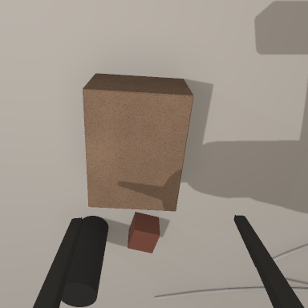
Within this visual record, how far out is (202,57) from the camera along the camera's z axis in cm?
21.9

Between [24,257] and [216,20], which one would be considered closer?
[216,20]

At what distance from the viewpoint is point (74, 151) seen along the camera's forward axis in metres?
0.257

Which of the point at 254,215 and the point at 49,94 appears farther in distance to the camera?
the point at 254,215

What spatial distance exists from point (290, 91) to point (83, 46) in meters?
0.184

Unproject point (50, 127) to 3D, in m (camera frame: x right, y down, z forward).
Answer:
(-0.099, -0.025, 0.244)

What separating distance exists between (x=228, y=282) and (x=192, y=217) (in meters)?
0.128

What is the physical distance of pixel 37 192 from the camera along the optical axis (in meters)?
0.278

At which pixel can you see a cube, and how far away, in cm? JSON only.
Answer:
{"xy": [144, 232], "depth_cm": 27.3}

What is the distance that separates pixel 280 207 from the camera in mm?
298

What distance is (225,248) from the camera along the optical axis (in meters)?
0.327

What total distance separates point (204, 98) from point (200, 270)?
0.760ft

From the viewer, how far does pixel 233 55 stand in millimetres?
219

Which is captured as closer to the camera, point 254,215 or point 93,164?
point 93,164

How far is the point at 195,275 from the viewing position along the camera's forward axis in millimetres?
350

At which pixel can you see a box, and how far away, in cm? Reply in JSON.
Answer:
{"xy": [136, 140], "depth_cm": 19.3}

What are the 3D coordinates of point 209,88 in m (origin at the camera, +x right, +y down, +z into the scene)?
(0.049, -0.058, 0.232)

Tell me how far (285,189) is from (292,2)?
17.9 centimetres

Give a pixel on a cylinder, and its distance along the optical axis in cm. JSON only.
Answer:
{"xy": [87, 263], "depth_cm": 24.0}

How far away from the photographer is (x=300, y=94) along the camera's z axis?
237 millimetres
